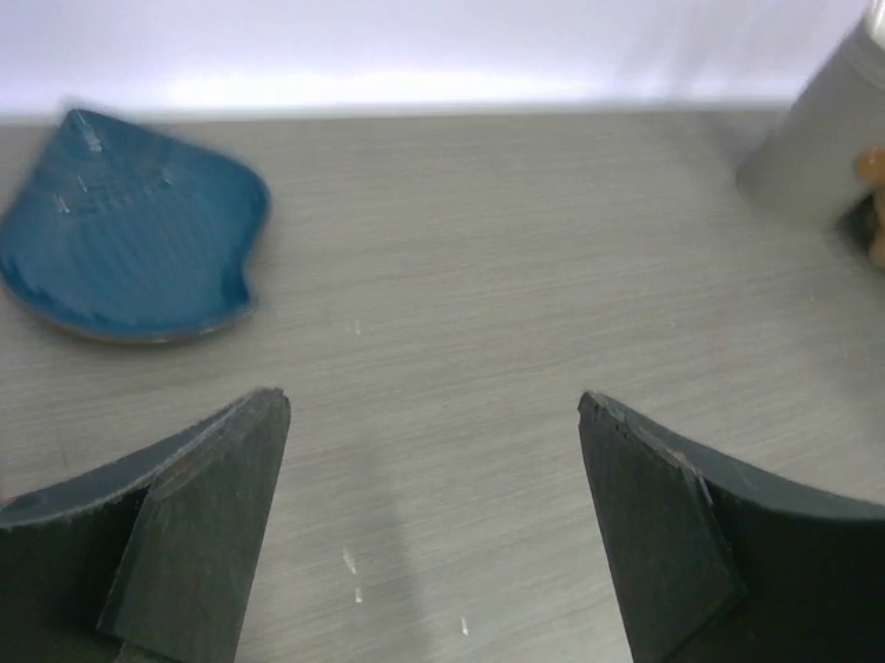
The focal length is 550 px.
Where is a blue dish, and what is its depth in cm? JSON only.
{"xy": [132, 235], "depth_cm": 34.1}
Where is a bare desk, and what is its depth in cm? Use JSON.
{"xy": [457, 276], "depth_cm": 39.8}
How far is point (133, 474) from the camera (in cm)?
8.6
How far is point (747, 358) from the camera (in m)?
0.411
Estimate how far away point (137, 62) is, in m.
0.427
